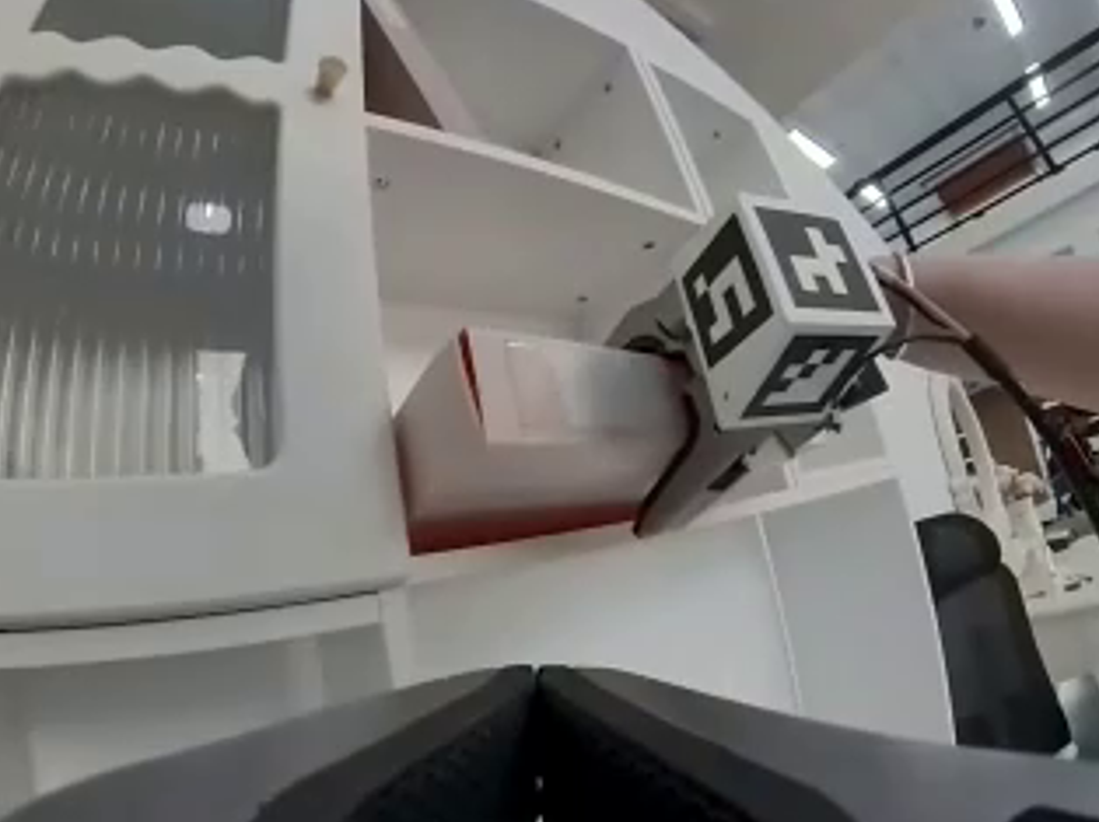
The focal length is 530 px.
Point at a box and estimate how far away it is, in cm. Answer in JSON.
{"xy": [526, 438], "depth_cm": 23.7}
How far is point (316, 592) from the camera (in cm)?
21.8
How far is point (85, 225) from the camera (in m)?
0.207
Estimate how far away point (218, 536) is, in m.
0.200
